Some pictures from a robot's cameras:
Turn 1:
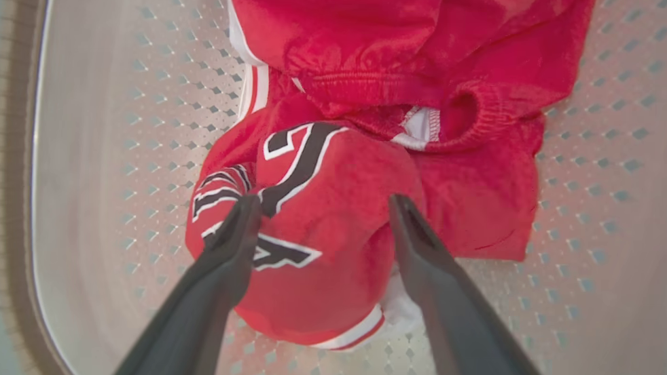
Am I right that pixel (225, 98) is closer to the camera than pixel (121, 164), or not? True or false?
false
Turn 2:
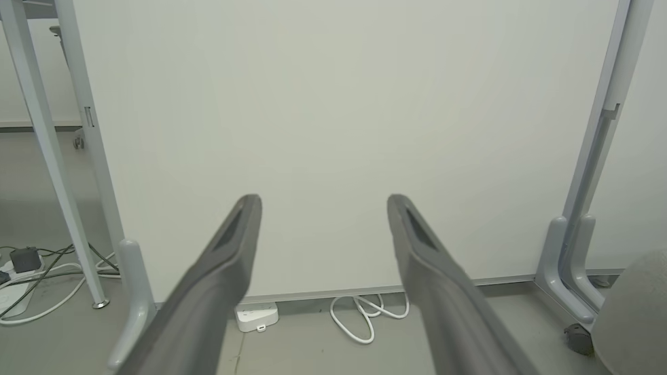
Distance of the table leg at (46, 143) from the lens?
698 mm
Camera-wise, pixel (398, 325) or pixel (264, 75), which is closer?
pixel (264, 75)
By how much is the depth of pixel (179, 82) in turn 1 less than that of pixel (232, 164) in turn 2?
433 mm
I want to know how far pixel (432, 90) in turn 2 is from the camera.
616 mm
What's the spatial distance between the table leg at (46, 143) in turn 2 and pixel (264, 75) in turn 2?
527 mm
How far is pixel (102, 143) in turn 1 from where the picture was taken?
161 mm
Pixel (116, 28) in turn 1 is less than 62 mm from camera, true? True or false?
false
